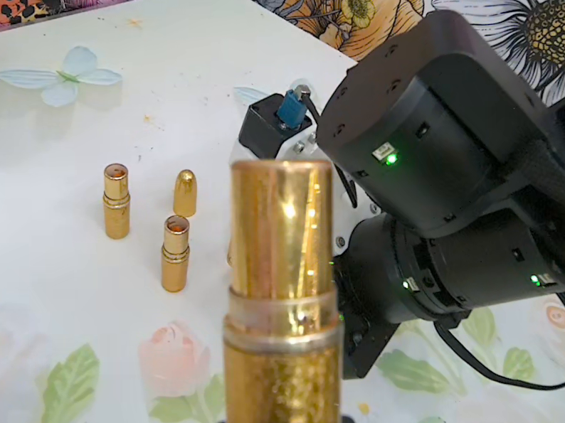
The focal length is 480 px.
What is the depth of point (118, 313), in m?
0.336
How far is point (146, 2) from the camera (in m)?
0.685
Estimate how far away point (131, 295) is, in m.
0.347
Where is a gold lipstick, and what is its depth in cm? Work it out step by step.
Location: (281, 329)
Opposite edges: (224, 369), (340, 367)
Apparent size = √((340 - 224)² + (369 - 367)²) = 116 px
True size ≈ 1.8 cm
Distance = focal length · true size / apparent size = 480 · 1.8 / 116 = 7.4 cm
